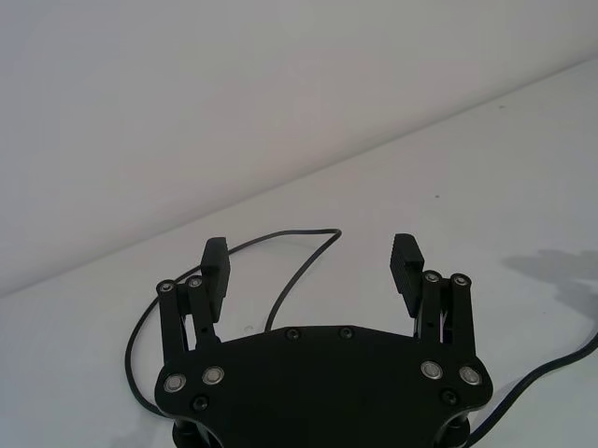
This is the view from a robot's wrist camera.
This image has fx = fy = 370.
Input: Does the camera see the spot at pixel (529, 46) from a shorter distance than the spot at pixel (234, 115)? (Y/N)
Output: N
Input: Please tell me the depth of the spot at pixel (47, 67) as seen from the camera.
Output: approx. 0.388 m
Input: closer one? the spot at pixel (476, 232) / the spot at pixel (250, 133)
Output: the spot at pixel (476, 232)
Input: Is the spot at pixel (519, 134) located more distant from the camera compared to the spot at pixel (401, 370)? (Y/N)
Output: Y
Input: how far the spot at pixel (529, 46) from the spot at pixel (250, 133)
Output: approx. 0.573 m
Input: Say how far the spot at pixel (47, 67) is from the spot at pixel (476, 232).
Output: approx. 0.509 m
